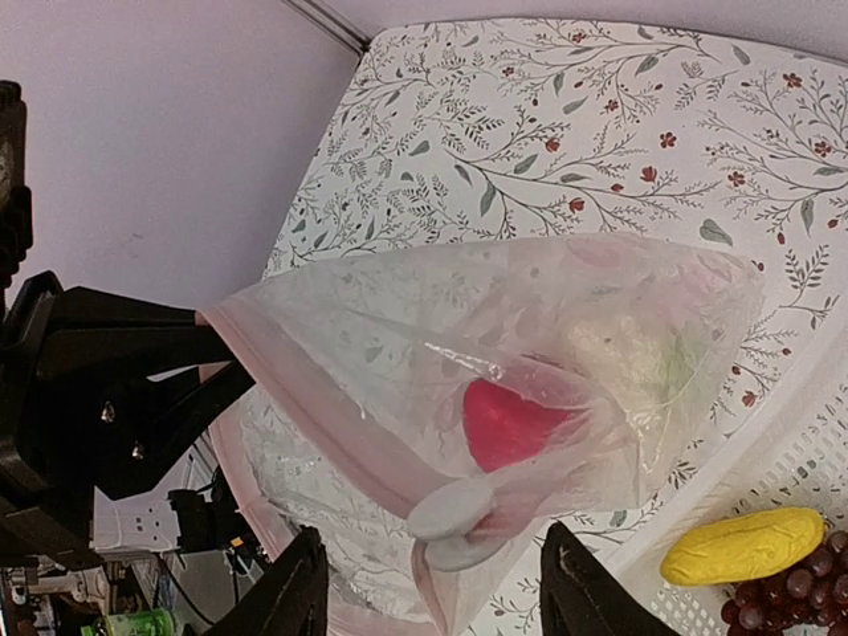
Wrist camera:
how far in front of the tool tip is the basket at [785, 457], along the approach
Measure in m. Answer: 0.117 metres
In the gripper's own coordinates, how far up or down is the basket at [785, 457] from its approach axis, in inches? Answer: 4.5 inches down
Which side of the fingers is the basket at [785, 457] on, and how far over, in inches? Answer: 10.4 inches to the right
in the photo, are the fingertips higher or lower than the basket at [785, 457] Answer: lower
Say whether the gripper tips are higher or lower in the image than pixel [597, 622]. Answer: higher
